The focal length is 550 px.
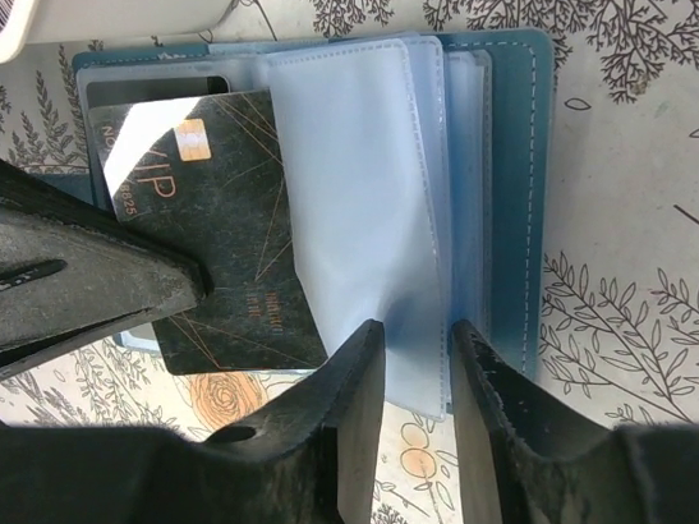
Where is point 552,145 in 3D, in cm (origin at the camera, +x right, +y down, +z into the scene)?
(4.8, -2.8, 12.7)

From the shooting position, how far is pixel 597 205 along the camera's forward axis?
0.12m

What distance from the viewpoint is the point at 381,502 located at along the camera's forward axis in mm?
190

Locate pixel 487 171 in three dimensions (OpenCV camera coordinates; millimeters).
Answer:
(34, -22, 133)

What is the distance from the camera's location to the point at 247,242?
166 millimetres

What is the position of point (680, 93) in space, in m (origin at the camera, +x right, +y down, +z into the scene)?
(0.070, -0.036, 0.109)

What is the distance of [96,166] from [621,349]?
174 mm

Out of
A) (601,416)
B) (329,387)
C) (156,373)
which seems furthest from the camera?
(156,373)

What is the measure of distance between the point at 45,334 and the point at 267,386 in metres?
0.07

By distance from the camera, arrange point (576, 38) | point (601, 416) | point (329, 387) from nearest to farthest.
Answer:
1. point (329, 387)
2. point (576, 38)
3. point (601, 416)

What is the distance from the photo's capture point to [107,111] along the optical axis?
0.532ft

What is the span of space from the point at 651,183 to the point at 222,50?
12.4cm

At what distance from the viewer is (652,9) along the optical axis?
0.11 meters

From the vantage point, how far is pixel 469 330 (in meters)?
0.13

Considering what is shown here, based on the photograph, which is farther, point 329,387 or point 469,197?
point 469,197

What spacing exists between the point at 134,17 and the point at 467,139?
8.7 cm

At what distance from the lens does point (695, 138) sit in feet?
0.36

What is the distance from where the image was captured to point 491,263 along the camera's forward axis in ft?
0.46

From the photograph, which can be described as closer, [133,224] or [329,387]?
[329,387]

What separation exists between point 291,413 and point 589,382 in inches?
3.50

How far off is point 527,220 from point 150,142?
4.15 inches

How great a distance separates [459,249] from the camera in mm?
137
